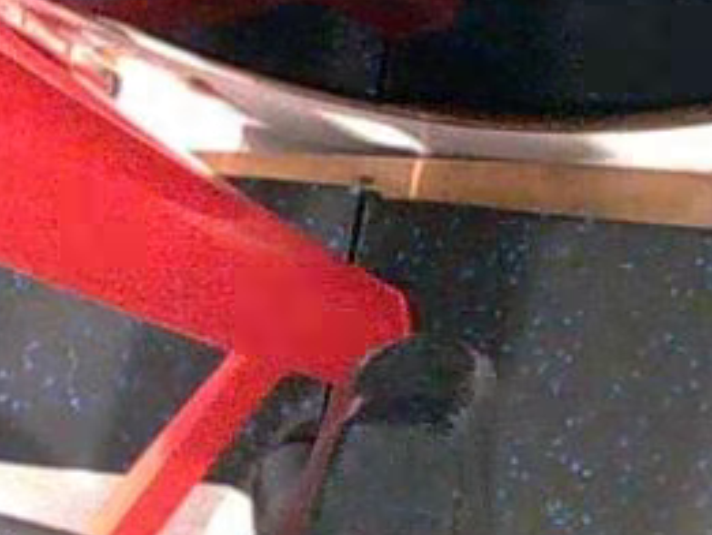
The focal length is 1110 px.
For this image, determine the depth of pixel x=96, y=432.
28.6 inches
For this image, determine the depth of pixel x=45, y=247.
16.3 inches
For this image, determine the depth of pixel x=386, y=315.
25.4 inches
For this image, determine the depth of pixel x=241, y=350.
21.4 inches
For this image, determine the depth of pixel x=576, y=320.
25.2 inches
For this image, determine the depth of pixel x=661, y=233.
25.1 inches
